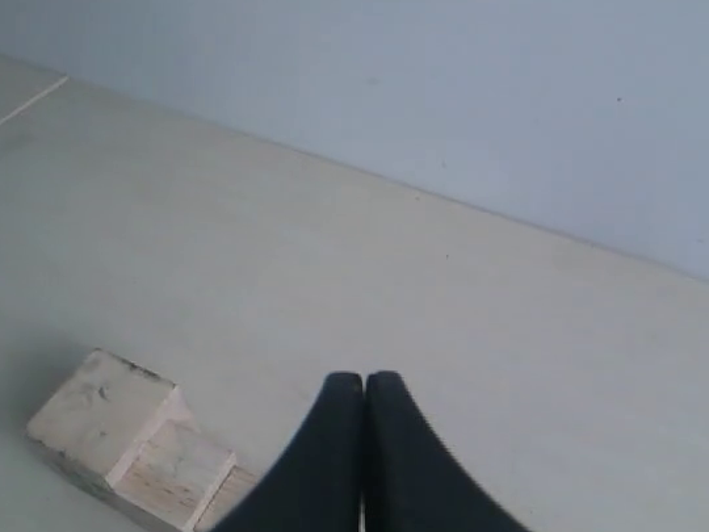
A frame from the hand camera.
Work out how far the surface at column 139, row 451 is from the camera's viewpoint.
45.8 centimeters
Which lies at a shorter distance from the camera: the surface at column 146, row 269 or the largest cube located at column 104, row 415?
the largest cube located at column 104, row 415
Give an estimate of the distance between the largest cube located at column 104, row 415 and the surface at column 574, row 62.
42.4 centimeters
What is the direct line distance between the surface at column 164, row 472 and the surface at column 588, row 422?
31.3 centimeters
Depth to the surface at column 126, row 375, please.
48.2 centimeters
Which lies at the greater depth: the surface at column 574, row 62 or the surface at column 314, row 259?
the surface at column 314, row 259
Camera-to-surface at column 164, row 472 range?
45.0 centimeters
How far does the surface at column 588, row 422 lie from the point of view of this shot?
50.3 centimeters
